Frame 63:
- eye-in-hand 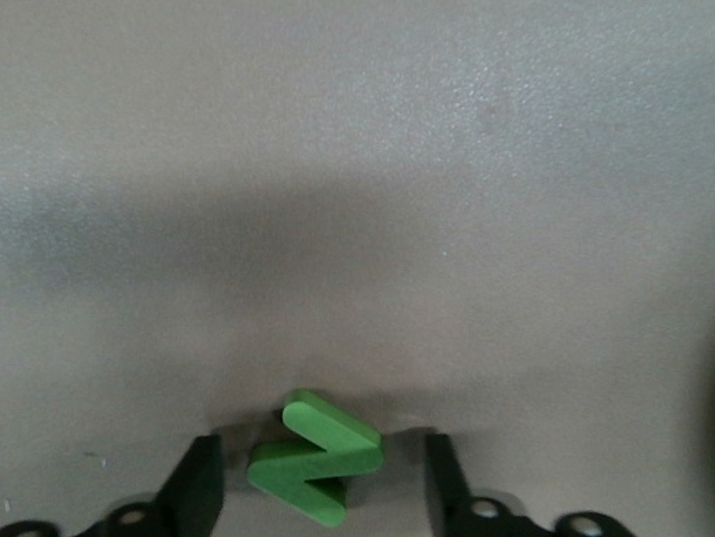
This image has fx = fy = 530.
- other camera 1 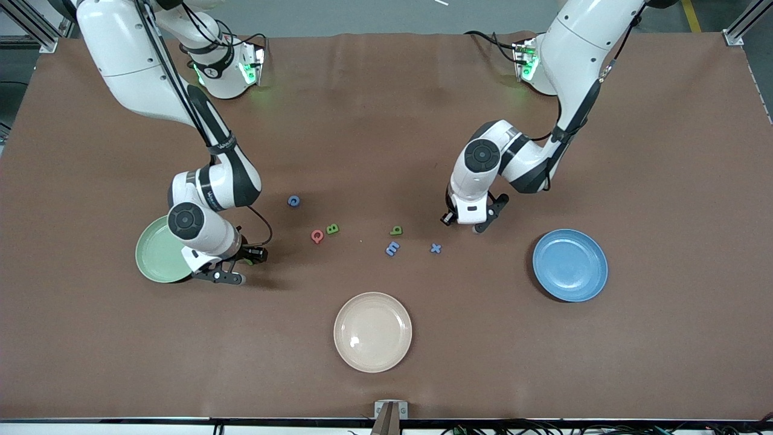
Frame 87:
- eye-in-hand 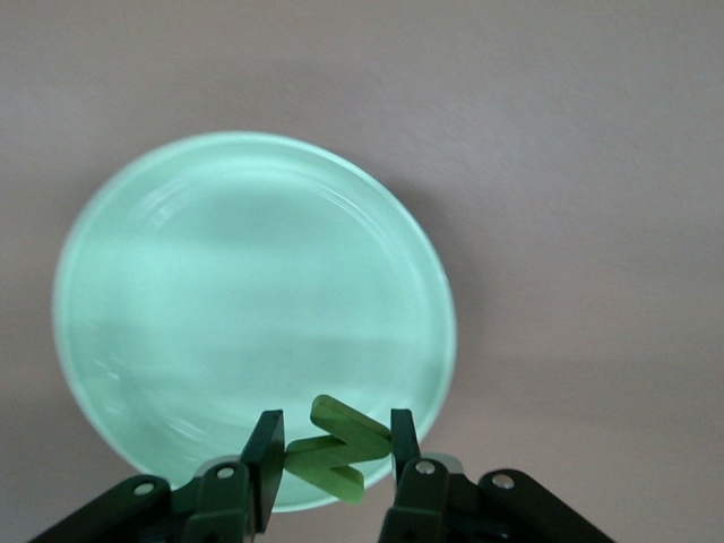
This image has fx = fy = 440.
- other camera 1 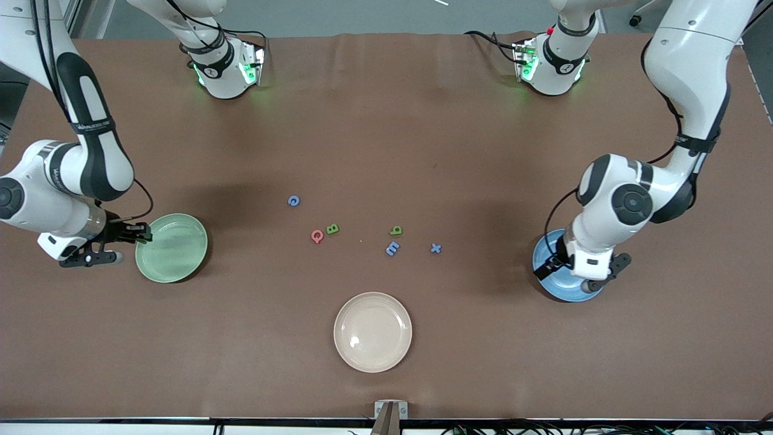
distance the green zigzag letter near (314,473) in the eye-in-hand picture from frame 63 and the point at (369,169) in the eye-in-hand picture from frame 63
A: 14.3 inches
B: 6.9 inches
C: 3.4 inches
C
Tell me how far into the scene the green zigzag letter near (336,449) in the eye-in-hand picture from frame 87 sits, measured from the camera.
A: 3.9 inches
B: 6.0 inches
B
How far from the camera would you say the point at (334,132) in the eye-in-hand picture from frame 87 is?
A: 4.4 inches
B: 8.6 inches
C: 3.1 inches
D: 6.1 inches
B
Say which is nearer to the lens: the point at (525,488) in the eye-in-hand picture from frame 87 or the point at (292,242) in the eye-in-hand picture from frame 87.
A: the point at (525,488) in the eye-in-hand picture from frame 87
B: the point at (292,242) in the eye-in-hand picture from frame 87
A
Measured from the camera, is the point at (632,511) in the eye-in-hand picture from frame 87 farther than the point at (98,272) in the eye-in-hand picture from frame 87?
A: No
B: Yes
B
